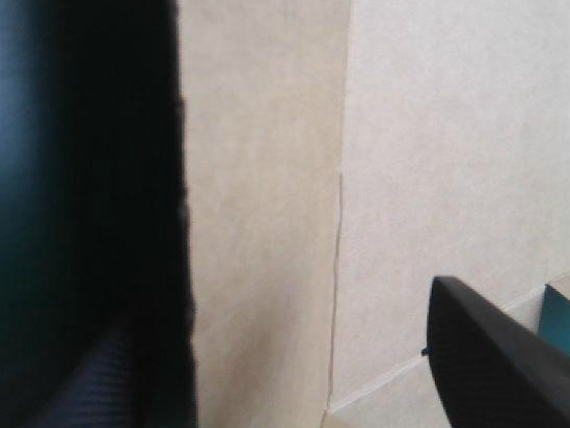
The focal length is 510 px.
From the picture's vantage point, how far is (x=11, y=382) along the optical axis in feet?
0.261

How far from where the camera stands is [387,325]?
230 mm

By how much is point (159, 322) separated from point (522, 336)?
0.075 metres

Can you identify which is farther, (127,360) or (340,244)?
(340,244)

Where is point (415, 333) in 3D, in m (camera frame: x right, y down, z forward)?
(0.062, 0.057, 0.247)

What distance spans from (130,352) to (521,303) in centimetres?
27.7

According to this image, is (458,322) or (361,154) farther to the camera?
(361,154)

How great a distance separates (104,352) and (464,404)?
68mm

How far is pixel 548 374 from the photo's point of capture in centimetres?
7.9

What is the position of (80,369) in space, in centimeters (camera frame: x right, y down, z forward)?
(-3.2, 2.4, 8.3)

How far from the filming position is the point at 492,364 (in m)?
0.089

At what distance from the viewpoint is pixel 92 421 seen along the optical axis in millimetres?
86

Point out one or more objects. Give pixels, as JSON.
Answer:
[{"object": "board", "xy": [427, 146]}]

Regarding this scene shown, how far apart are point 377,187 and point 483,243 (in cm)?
9.8

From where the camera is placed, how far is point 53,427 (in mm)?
72

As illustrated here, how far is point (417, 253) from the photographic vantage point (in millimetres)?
233

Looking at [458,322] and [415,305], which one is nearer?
[458,322]

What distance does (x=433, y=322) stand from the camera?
11.6 centimetres
